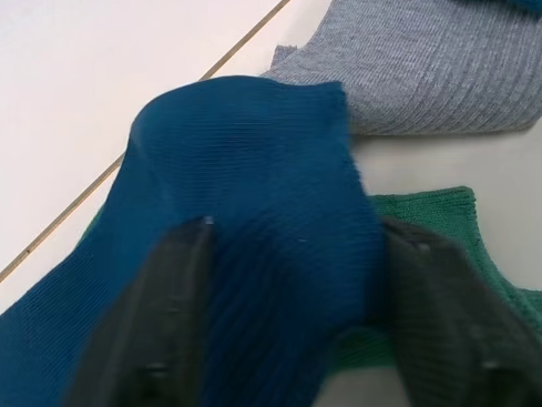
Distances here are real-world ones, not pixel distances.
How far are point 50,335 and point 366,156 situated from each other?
108 millimetres

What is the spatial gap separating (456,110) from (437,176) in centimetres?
2.1

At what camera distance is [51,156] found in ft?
0.693

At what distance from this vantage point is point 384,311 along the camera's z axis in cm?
8.5

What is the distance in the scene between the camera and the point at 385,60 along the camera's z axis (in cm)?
14.5

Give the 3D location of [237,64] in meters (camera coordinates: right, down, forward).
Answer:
(-0.015, -0.062, 0.195)

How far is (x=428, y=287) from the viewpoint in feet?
0.223

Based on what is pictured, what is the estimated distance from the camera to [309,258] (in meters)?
0.088

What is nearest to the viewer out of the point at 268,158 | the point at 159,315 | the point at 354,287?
the point at 159,315

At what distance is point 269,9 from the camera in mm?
205

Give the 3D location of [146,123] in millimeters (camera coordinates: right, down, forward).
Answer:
(-34, -22, 117)

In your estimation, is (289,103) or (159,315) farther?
(289,103)

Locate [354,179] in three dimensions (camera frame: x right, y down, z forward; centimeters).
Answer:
(1.8, -0.6, 9.8)

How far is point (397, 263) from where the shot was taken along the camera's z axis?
80 mm

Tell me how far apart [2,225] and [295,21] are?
165 millimetres

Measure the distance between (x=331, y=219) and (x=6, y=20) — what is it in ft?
1.063

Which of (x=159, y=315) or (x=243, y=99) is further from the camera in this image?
(x=243, y=99)

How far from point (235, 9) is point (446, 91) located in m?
0.124

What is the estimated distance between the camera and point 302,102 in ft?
0.367

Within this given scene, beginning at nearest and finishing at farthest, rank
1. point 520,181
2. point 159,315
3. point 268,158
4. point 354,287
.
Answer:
1. point 159,315
2. point 354,287
3. point 268,158
4. point 520,181

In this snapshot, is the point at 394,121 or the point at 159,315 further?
the point at 394,121

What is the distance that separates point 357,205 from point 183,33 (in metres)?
0.167

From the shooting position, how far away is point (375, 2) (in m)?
0.161
